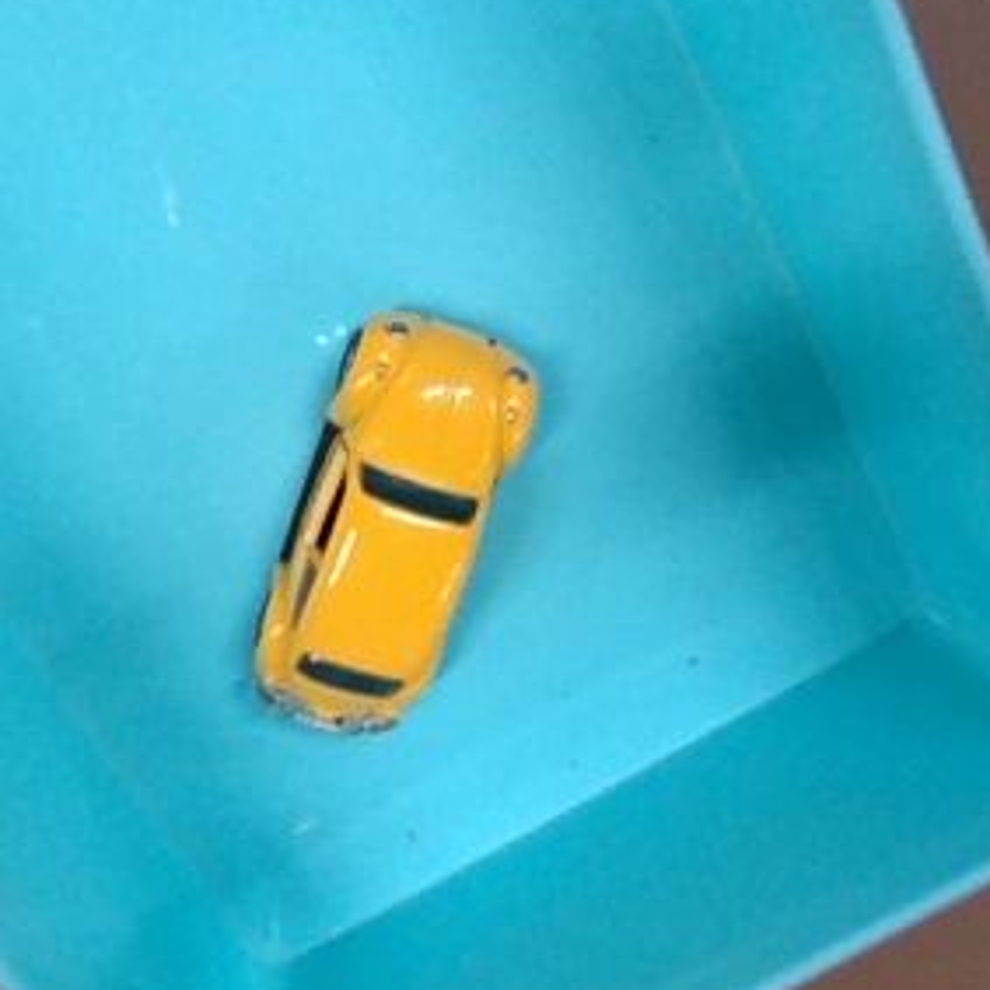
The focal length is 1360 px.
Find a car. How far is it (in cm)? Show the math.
Pixel: (390, 519)
Edges: (325, 725), (463, 325)
Size in the image = √((463 − 325)² + (725 − 325)²) = 423 px
Real size ≈ 10.8 cm
Distance = focal length × real size ÷ size in the image = 1360 × 10.8 ÷ 423 = 34.7 cm
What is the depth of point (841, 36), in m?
0.252
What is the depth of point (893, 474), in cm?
35.4
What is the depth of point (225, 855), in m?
0.382
